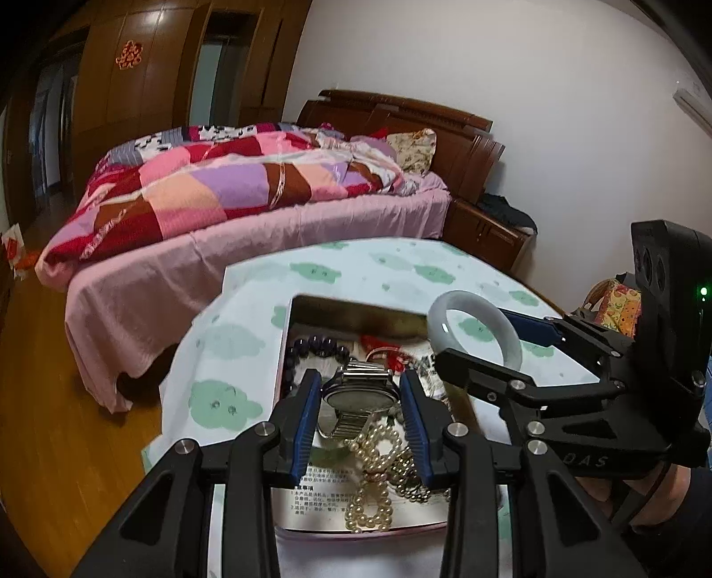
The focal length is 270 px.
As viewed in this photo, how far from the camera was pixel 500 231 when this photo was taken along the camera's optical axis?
1.397 metres

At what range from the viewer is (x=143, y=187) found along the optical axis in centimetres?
60.1

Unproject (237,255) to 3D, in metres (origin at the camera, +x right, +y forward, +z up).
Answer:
(-0.347, 0.721, 0.145)

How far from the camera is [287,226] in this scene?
0.826m

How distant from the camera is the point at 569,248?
4.629 feet

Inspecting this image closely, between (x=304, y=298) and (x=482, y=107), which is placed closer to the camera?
(x=304, y=298)

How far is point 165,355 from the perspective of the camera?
29.93 inches

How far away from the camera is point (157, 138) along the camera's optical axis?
1124 mm

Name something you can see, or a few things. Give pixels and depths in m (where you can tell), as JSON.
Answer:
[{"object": "printed paper", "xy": [321, 489], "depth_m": 0.151}, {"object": "dark purple bead bracelet", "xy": [312, 347]}, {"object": "tin", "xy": [285, 351], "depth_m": 0.189}, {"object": "watch", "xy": [359, 397], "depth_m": 0.114}, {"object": "pearl strand", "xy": [372, 483]}]

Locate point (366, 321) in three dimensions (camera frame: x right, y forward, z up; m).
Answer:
(0.008, 0.269, -0.014)

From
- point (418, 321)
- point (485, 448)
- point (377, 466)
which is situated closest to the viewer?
point (485, 448)

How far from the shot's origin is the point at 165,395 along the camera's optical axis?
0.694 ft

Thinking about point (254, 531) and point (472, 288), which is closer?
point (254, 531)

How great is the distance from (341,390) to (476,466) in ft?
0.220

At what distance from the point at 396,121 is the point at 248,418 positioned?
2.169 metres

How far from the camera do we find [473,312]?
0.595 feet

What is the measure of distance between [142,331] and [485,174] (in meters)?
1.891

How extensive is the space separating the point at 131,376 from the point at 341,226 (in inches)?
35.11
